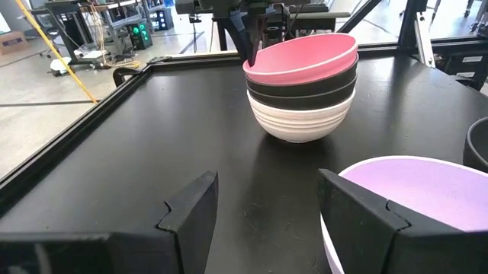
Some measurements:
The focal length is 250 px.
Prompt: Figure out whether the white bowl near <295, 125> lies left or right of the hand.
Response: Right

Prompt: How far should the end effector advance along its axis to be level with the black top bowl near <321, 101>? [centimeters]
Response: 19.3 centimeters

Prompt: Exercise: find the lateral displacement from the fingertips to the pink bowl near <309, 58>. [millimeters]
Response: 88 millimeters right

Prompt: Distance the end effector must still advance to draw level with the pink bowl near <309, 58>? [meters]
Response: 0.311 meters

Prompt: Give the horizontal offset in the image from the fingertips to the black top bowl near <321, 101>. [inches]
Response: 3.1 inches right

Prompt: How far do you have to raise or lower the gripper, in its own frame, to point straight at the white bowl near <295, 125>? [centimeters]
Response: 3.3 centimeters down

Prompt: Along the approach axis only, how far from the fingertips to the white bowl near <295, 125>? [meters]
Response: 0.196 meters

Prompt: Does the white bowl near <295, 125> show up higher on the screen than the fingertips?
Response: Yes

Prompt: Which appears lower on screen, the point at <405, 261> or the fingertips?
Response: The point at <405, 261>

